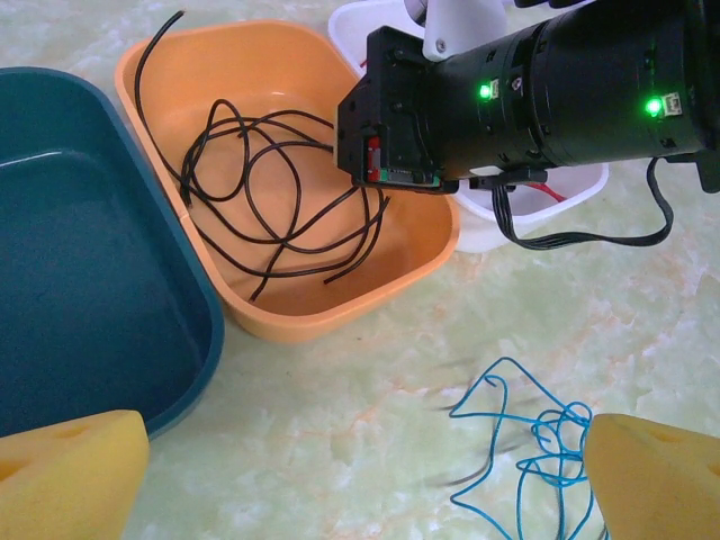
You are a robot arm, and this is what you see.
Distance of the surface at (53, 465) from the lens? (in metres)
The z-distance from the camera to the surface at (53, 465) is 0.068 m.
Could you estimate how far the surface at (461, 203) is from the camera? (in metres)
The camera's distance to the surface at (461, 203) comes out to 0.290 m.
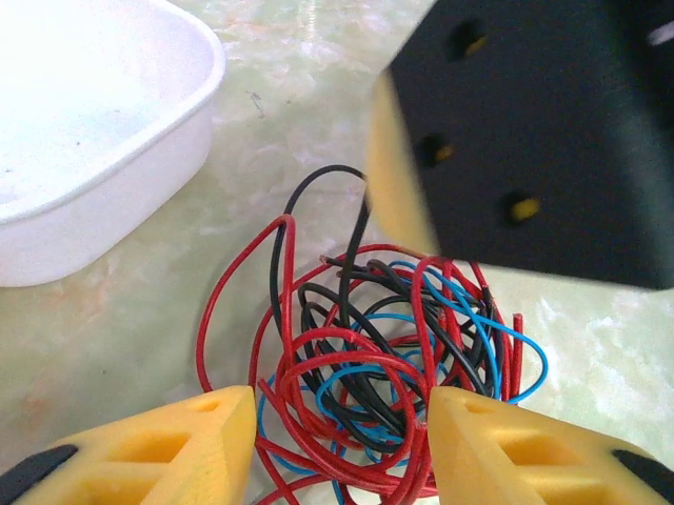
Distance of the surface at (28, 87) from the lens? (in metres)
The z-distance from the camera to the surface at (28, 87) is 0.247 m.
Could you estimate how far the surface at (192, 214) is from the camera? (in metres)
The camera's distance to the surface at (192, 214) comes out to 0.226 m.
